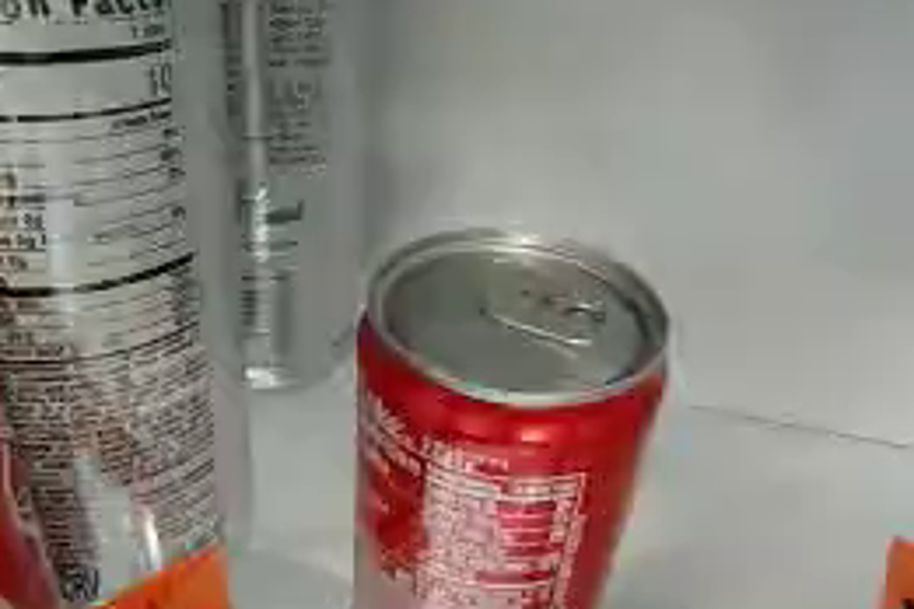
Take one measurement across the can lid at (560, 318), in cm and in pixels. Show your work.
Physical span: about 5.3 cm
Opposite edges: (372, 318), (667, 318)
Span in pixels = 667 - 372 = 295 px
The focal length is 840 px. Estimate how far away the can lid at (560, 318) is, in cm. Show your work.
Distance = focal length * physical span / span in pixels = 840 * 5.3 / 295 = 15.1 cm
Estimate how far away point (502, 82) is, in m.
0.263
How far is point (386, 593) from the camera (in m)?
0.167
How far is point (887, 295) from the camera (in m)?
0.292
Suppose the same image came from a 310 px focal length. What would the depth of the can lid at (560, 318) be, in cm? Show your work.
Distance = focal length * physical span / span in pixels = 310 * 5.3 / 295 = 5.6 cm
